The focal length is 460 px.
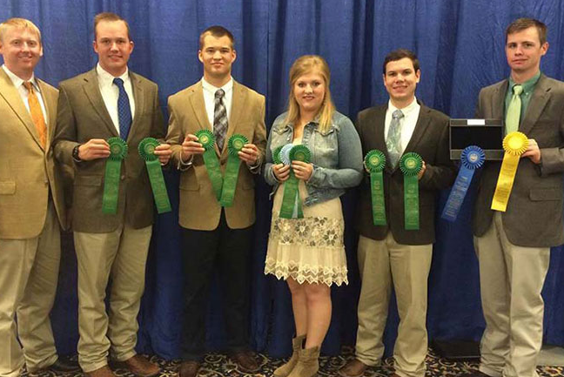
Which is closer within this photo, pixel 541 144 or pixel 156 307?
pixel 541 144

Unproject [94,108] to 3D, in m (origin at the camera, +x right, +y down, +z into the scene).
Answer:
(-0.88, -0.38, 2.12)

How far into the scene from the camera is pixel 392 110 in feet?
7.21

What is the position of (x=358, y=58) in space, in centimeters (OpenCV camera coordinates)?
(42, -72, 255)

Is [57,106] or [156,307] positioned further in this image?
[156,307]

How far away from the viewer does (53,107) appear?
2.17 m

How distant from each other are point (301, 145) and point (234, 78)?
69cm

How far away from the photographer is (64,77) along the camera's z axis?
8.05 feet

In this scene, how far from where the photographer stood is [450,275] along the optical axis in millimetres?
2683

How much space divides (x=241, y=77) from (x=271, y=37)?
0.89 ft

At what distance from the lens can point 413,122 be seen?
2.16 m

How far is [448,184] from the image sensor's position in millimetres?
2174

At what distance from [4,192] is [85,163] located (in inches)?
14.1

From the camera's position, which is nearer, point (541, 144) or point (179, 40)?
point (541, 144)

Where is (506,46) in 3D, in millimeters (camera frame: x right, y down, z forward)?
(1018, -642, 2102)

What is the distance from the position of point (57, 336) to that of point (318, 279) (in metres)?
1.57

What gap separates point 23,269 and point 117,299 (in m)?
0.49

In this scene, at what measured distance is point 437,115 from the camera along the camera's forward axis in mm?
2153

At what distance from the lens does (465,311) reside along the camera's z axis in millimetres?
2733

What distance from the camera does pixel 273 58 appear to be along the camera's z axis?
251cm

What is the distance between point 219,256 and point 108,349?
0.75m
